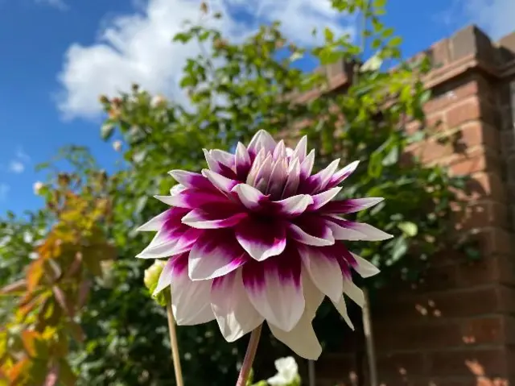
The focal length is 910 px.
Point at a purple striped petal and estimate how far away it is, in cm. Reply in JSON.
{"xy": [277, 288], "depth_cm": 50.2}
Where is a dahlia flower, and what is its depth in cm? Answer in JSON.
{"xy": [261, 242], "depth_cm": 51.9}
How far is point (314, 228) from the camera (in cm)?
53.2
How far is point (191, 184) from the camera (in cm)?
55.7
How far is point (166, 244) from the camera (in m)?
0.531
